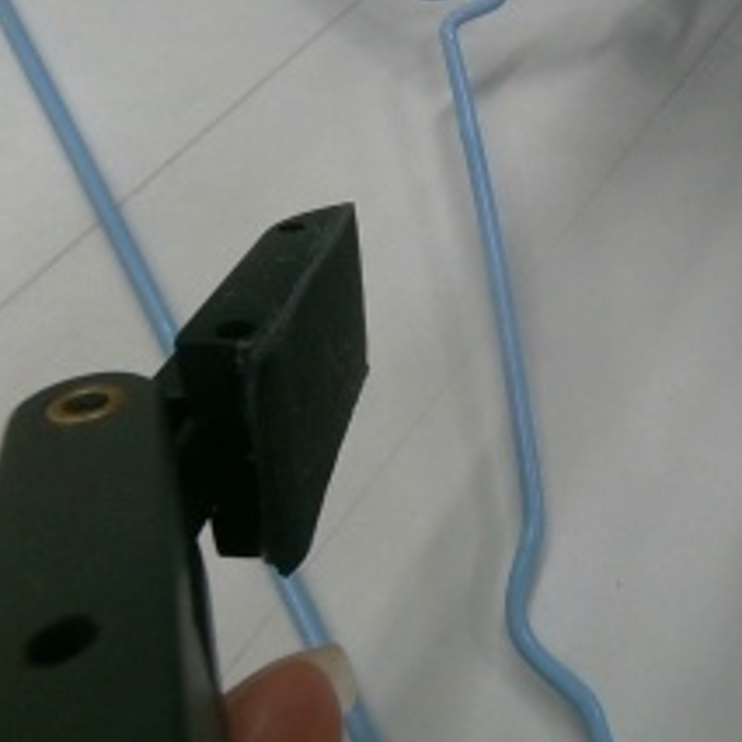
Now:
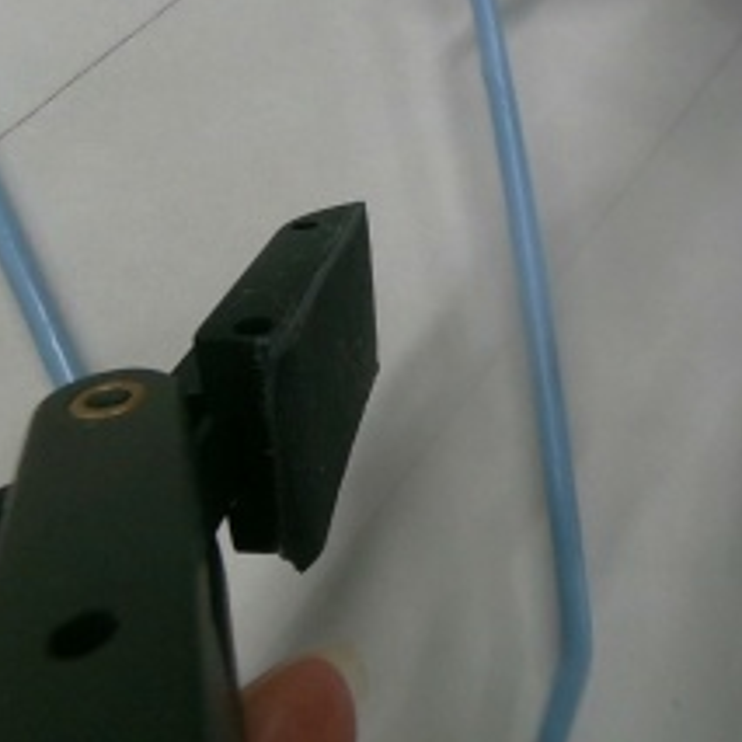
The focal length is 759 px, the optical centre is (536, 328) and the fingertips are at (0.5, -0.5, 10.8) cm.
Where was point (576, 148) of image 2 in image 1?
[535, 187]
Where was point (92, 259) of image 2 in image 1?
[192, 283]
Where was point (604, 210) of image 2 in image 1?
[558, 234]
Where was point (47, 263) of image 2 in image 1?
[164, 289]
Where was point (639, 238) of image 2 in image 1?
[586, 254]
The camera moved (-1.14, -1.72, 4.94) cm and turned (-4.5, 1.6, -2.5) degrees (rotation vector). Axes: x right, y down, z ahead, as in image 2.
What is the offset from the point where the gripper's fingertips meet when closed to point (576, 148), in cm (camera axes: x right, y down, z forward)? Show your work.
In image 1: (535, 187)
Lens distortion: small
With the camera's turn undone = (535, 187) rotated by (4.5, -1.6, 2.5) degrees = (521, 124)
Parallax in x = 521 - 576 = -55 px
Pixels from centre = 521 - 536 = -15 px
Depth = (focal length · move right - pixels from centre · move ahead) / parallax = (759 · (-1.14) - (-15) · 4.94) / (-55) = (-865.26 - (-74.1)) / (-55) = -791.16 / (-55) = 14.4 cm
Right of the camera = (x - centre x) · depth / focal length = (576 - 536) · 14.4 / 759 = 0.8 cm
Down from the camera = (y - centre y) · depth / focal length = (148 - 328) · 14.4 / 759 = -3.4 cm
From the fingertips = (right, down, depth) - fingertips = (0.8, -3.4, 14.4) - (0.5, -0.5, 10.8) = (0.3, -2.9, 3.6) cm
Would closing now pinch that exact spot? no
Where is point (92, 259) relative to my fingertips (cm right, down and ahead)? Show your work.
In image 1: (192, 283)
Lens distortion: small
With the camera's turn undone = (192, 283) rotated by (4.5, -1.6, 2.5) degrees = (167, 206)
Parallax in x = 167 - 92 = 75 px
Pixels from centre = 167 - 536 = -369 px
Depth = (focal length · move right - pixels from centre · move ahead) / parallax = (759 · (-1.14) - (-369) · 4.94) / 75 = (-865.26 - (-1822.86)) / 75 = 957.6 / 75 = 12.8 cm
Right of the camera = (x - centre x) · depth / focal length = (92 - 536) · 12.8 / 759 = -7.5 cm
Down from the camera = (y - centre y) · depth / focal length = (259 - 328) · 12.8 / 759 = -1.2 cm
From the fingertips = (right, down, depth) - fingertips = (-7.5, -1.2, 12.8) - (0.5, -0.5, 10.8) = (-8.0, -0.7, 2.0) cm
Would closing now pinch that exact spot? no
